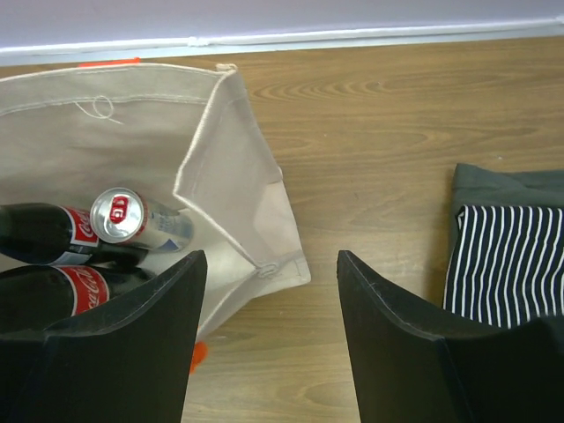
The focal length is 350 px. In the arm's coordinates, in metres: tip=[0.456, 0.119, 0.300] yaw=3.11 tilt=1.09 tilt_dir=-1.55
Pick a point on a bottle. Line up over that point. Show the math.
Bottle: pixel (40, 295)
Spot straight below the gripper: (300, 279)
Error right in the image ≈ -0.181 m
Error up in the image ≈ -0.017 m
Image right, in the arm's axes = (cos(yaw), sin(yaw)) = (cos(3.11), sin(3.11)) = (-1.000, 0.032)
Image up, in the arm's axes = (-sin(yaw), cos(yaw)) = (-0.032, -1.000)
Move = error right × image right + error up × image up = -0.181 × (-1.000, 0.032) + (-0.017) × (-0.032, -1.000) = (0.182, 0.011) m
New position = tip + move = (0.456, 0.119) + (0.182, 0.011) = (0.638, 0.130) m
Length of the move = √(0.182² + 0.011²) = 0.182 m
Lined up already (within 0.02 m)? 0.182 ≥ 0.02, so no
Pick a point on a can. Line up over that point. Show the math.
Can: pixel (124, 216)
Spot straight below the gripper: (300, 279)
Error right in the image ≈ -0.153 m
Error up in the image ≈ 0.053 m
Image right, in the arm's axes = (cos(yaw), sin(yaw)) = (cos(3.11), sin(3.11)) = (-1.000, 0.032)
Image up, in the arm's axes = (-sin(yaw), cos(yaw)) = (-0.032, -1.000)
Move = error right × image right + error up × image up = -0.153 × (-1.000, 0.032) + 0.053 × (-0.032, -1.000) = (0.151, -0.058) m
New position = tip + move = (0.456, 0.119) + (0.151, -0.058) = (0.607, 0.061) m
Length of the move = √(0.151² + (-0.058)²) = 0.162 m
Lined up already (within 0.02 m)? 0.162 ≥ 0.02, so no
